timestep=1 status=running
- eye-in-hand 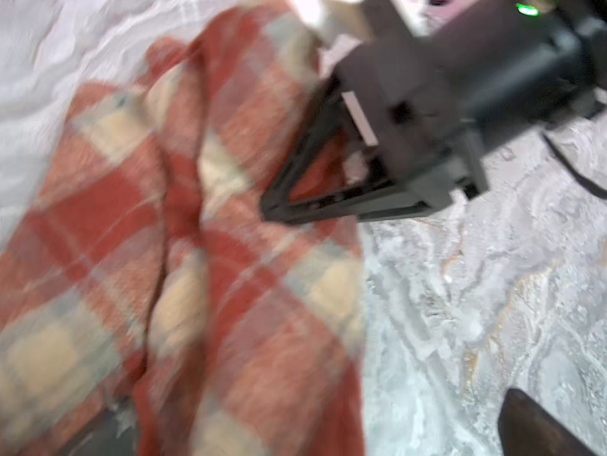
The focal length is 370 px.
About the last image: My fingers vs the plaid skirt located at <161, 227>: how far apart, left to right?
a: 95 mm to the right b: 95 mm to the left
b
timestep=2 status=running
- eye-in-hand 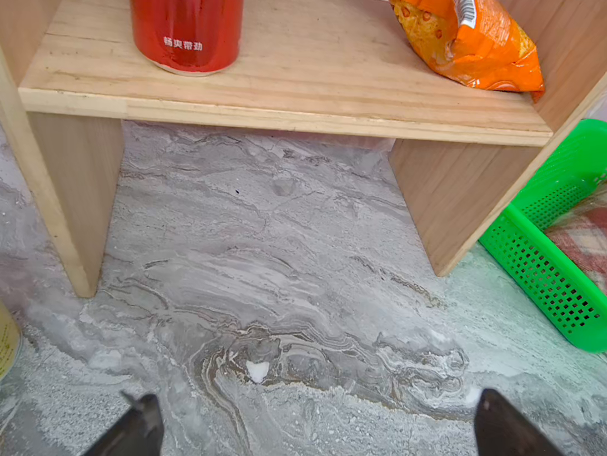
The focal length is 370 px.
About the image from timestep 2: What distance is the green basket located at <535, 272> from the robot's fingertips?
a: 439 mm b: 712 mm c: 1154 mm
a
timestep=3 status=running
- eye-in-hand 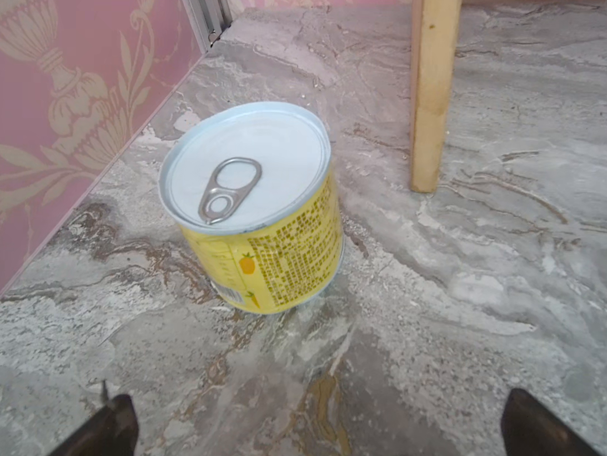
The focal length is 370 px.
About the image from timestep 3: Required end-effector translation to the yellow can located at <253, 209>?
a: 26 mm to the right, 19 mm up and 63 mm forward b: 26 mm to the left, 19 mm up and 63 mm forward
b
